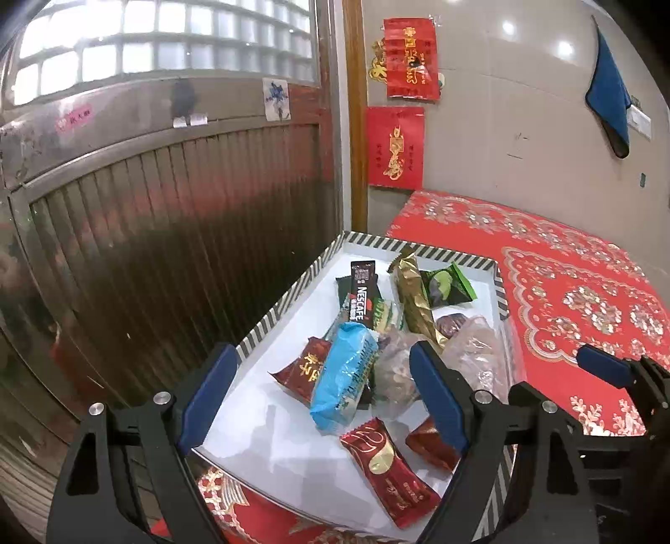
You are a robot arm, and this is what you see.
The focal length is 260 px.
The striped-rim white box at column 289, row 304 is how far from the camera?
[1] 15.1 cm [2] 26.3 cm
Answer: 2
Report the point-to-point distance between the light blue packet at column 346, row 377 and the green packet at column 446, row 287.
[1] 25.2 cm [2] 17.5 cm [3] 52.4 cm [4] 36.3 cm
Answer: 2
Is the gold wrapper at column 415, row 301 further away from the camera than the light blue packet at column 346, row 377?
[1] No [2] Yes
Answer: 2
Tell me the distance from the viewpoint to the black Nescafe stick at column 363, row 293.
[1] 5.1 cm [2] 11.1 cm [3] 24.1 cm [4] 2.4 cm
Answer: 3
